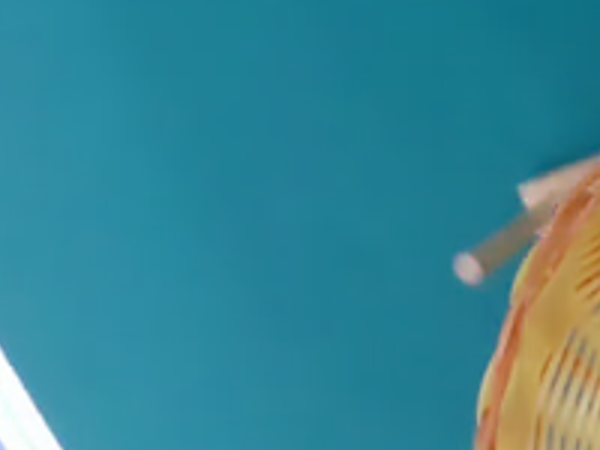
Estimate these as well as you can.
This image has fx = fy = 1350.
How far from the camera would you say the surface at column 268, row 331 is?
Answer: 23.5 inches, roughly.
Is the surface at column 322, row 394 more distant from the camera than 10 inches?
Answer: Yes.
From this vantage point, how far off is the surface at column 205, row 208?
Answer: Its depth is about 23.5 inches.
the depth at the surface at column 487, row 358?
Answer: The surface at column 487, row 358 sits about 21.6 inches away.
How far from the camera would you say the surface at column 136, row 52 is?
Answer: About 23.4 inches.
What distance separates the surface at column 373, row 391 from the camera?
Answer: Roughly 22.8 inches from the viewpoint.
Checking: how far is the surface at column 454, row 232 from the surface at column 373, row 391?
Answer: About 3.2 inches apart.
camera to the surface at column 454, row 232 distance pls
Answer: 21.3 inches.
